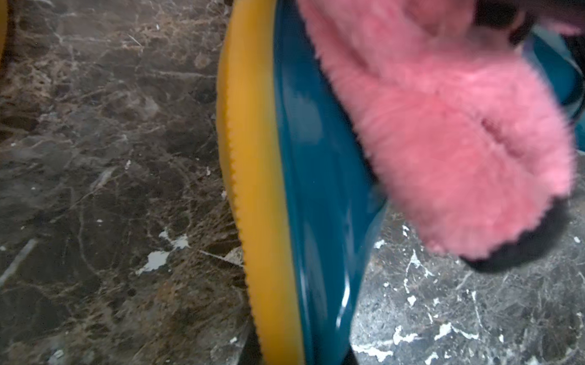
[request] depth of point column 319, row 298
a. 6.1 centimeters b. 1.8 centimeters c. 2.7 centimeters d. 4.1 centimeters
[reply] a
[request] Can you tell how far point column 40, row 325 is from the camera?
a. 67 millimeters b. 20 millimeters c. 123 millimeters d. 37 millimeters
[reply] c
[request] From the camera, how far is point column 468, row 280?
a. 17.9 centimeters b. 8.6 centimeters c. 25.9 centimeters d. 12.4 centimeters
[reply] a
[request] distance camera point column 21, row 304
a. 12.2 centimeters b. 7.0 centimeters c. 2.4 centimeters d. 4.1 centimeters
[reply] a
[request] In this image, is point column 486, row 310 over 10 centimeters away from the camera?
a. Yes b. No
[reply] a
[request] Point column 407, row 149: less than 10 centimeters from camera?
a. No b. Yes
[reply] b
